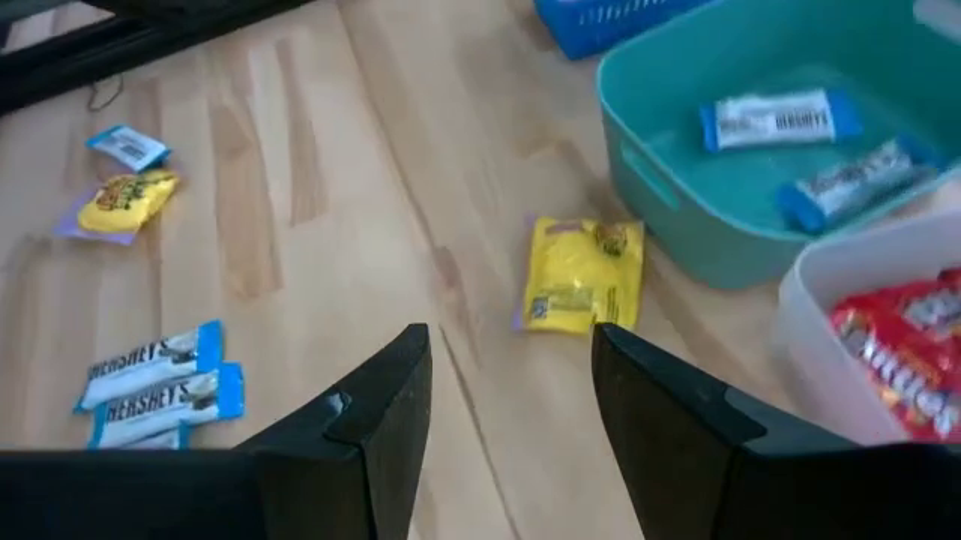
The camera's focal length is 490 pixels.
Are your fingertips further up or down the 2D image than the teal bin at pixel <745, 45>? The fingertips are further down in the 2D image.
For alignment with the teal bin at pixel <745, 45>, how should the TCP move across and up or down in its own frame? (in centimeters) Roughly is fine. The sideways and vertical offset from the gripper's axis to the teal bin at pixel <745, 45> is 16 centimeters right and 8 centimeters up.
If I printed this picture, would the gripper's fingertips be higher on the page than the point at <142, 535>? Yes.
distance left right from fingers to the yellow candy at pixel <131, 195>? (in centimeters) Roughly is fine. The sideways correction needed to align the end effector with the yellow candy at pixel <131, 195> is 27 centimeters left.
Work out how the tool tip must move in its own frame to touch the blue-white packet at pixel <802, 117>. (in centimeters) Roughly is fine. The hand-frame displacement from the fingertips to the blue-white packet at pixel <802, 117> is 19 centimeters right, 4 centimeters up and 22 centimeters forward.
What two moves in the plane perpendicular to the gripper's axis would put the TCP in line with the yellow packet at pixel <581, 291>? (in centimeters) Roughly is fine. The in-plane displacement from the gripper axis to the yellow packet at pixel <581, 291> amounts to 5 centimeters right and 5 centimeters down.
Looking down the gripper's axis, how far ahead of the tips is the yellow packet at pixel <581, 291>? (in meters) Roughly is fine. The remaining forward travel before the fingers are even with the yellow packet at pixel <581, 291> is 0.15 meters.
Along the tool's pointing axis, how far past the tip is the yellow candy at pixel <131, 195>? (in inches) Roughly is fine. The approach depth from the fingertips to the yellow candy at pixel <131, 195> is about 10 inches.
